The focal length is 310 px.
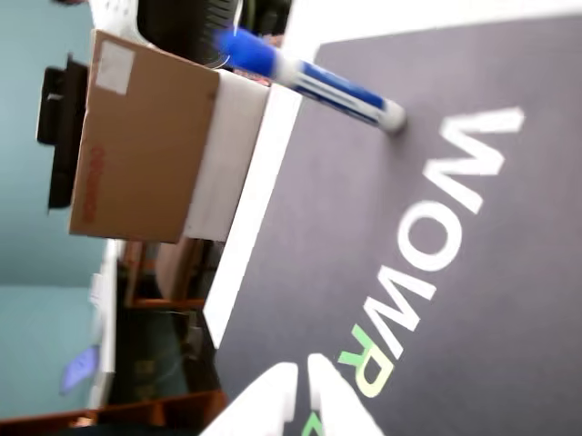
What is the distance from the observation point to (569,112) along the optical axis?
13.1 centimetres

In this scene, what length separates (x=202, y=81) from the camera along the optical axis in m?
0.643

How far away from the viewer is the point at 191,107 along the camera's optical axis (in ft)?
2.142

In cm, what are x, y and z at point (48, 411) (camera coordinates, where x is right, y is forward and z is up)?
(-132.0, 170.6, -103.9)

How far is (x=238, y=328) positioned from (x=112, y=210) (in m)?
0.456

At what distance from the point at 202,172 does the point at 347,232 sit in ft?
1.805

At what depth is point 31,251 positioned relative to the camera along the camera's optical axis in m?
2.518

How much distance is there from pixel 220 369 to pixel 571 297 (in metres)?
0.364

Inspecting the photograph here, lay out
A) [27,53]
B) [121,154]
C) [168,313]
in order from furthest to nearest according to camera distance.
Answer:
[168,313] > [27,53] > [121,154]

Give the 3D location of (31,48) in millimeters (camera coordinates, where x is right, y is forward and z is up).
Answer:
(-1760, 2116, 1194)

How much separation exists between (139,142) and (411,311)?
2.036 ft

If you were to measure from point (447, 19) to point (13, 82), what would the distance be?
2.916 m

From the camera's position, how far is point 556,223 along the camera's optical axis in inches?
5.20

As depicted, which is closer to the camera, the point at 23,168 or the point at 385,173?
the point at 385,173

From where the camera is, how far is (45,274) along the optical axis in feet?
8.601

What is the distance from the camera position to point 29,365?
6.300 ft

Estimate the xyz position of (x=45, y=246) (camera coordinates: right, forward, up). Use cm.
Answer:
(-196.3, 255.2, -19.4)

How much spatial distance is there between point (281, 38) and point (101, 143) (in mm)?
446

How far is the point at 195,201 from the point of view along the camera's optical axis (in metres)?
0.736

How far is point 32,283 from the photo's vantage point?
2596 mm

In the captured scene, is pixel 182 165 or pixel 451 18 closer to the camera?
pixel 451 18

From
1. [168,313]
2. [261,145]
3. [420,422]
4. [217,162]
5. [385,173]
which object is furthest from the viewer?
[168,313]
